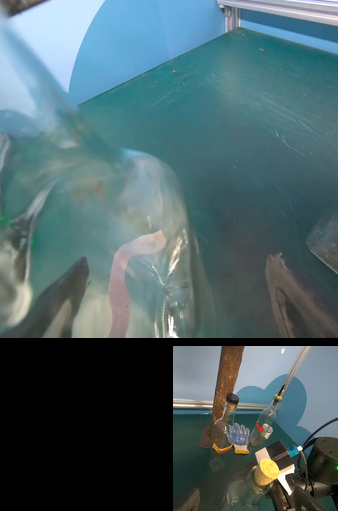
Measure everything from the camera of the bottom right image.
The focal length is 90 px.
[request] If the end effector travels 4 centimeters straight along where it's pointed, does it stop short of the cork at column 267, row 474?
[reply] no
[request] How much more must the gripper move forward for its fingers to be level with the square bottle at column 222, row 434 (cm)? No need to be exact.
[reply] 15 centimeters
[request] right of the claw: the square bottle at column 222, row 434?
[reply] no
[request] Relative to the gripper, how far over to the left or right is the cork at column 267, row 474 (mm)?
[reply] 26 millimeters right
